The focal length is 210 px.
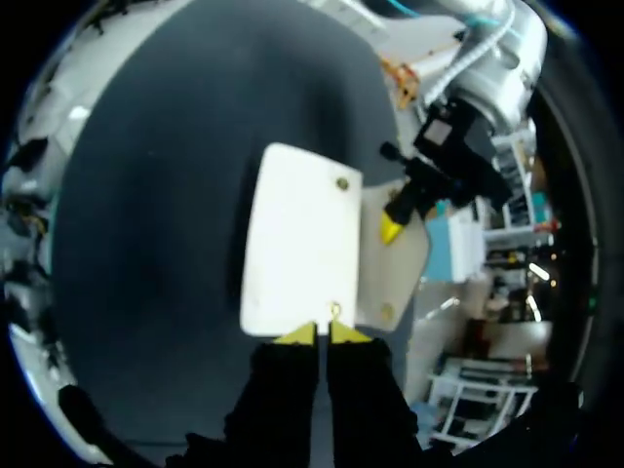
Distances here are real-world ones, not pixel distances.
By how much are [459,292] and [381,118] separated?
11.373 feet

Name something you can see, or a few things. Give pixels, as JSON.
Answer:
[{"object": "small gold ring", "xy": [334, 311]}]

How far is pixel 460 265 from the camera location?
1433mm

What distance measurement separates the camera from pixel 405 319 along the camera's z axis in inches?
18.05

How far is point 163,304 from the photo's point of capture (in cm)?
16.8

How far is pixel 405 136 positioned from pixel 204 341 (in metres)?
2.92

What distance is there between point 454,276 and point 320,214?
5.427ft

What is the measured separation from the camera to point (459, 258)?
1443 mm

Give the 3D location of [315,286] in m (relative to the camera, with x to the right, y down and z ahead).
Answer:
(-0.007, 0.045, 0.215)

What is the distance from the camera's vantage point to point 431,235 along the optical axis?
161.7cm

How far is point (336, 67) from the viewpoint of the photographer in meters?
0.39

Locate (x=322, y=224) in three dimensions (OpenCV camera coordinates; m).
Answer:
(0.000, -0.020, 0.227)

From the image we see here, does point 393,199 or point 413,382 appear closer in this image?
point 393,199

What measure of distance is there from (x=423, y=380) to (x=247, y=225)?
132.04 inches

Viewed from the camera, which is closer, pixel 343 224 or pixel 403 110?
pixel 343 224

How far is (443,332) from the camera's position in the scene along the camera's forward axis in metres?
2.70

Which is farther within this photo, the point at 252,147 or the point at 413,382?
the point at 413,382

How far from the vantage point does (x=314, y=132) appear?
32.4 cm
